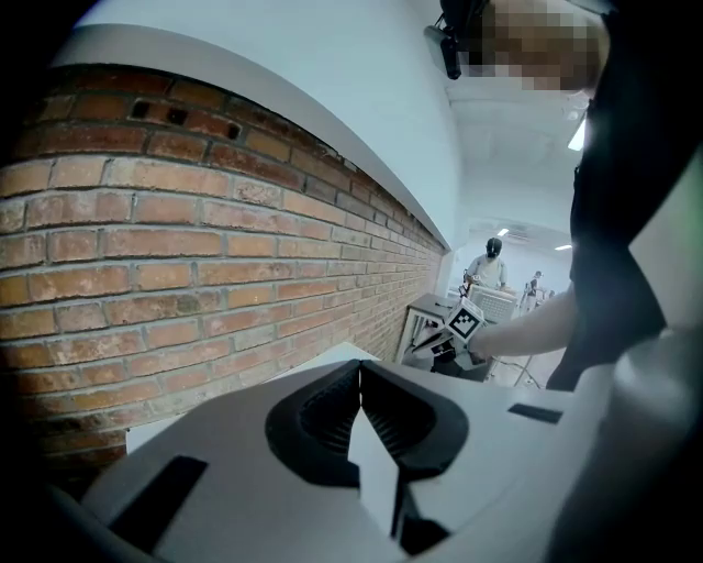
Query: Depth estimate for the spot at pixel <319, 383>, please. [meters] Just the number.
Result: 0.078
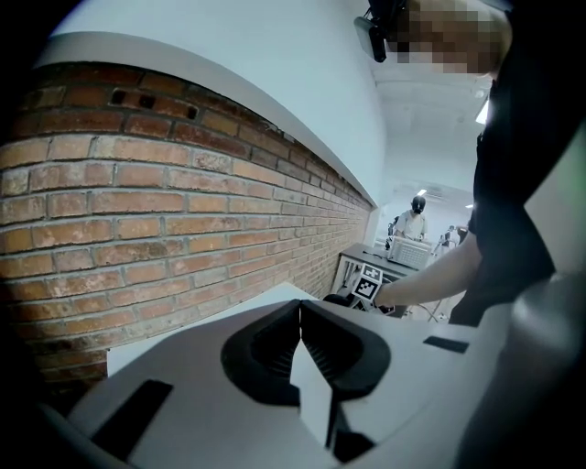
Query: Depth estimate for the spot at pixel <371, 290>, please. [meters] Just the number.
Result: 0.344
